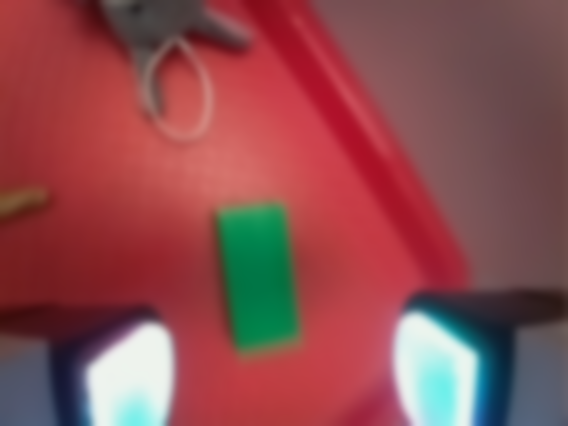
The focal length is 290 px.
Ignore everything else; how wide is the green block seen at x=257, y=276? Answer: Best guess: 3 cm.
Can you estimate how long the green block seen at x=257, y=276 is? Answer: Around 8 cm, longest side.
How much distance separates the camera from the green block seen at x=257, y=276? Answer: The green block seen at x=257, y=276 sits about 14 cm away.
